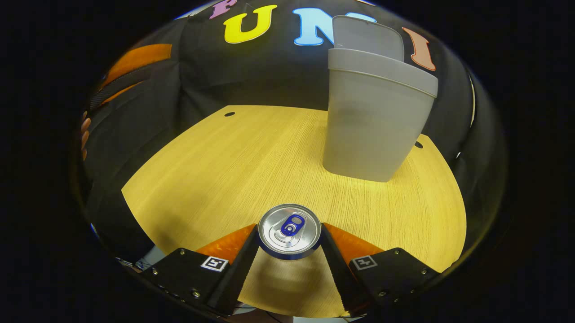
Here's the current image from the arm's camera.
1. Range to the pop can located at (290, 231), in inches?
The pop can located at (290, 231) sits about 4.8 inches away.
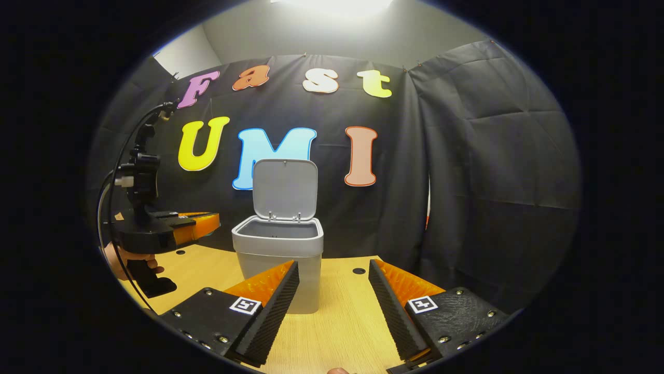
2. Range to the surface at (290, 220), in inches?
The surface at (290, 220) sits about 18.9 inches away.
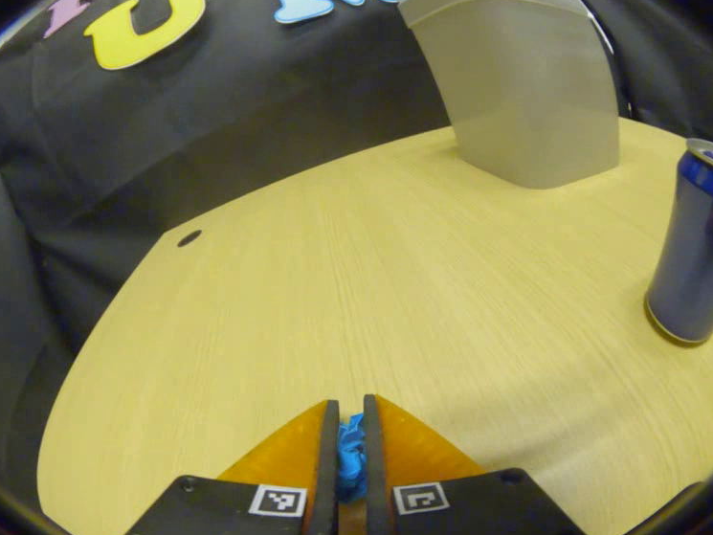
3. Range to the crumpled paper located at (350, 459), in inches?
The crumpled paper located at (350, 459) sits about 3.5 inches away.
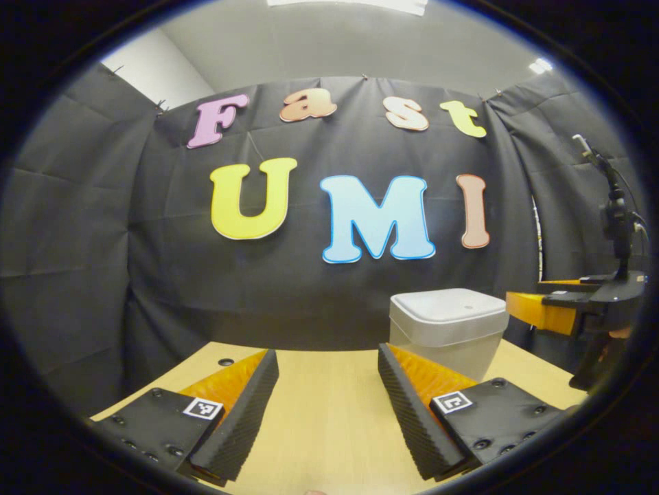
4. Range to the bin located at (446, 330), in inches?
The bin located at (446, 330) sits about 11.8 inches away.
